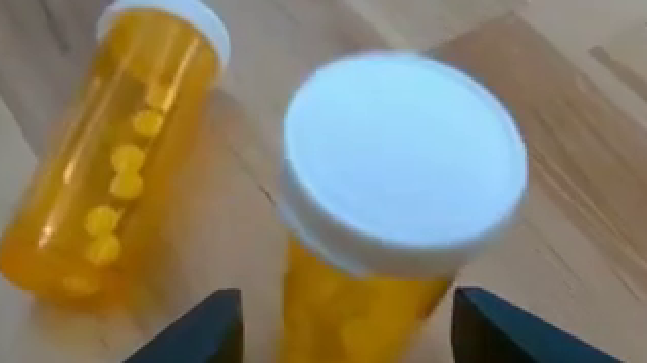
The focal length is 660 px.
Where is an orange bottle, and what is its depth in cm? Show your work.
Pixel: (76, 237)
Edges: (63, 122), (176, 173)
Span in pixels = √((176 - 63)² + (173 - 122)²) = 124 px
Physical span ≈ 2.4 cm
Depth = focal length · physical span / span in pixels = 660 · 2.4 / 124 = 12.8 cm
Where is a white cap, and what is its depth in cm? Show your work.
Pixel: (403, 145)
Edges: (283, 156), (526, 174)
Span in pixels = √((526 - 283)² + (174 - 156)²) = 244 px
Physical span ≈ 2.5 cm
Depth = focal length · physical span / span in pixels = 660 · 2.5 / 244 = 6.8 cm
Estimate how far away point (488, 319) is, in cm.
9.2
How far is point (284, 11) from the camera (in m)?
0.173
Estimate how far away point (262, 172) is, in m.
0.142
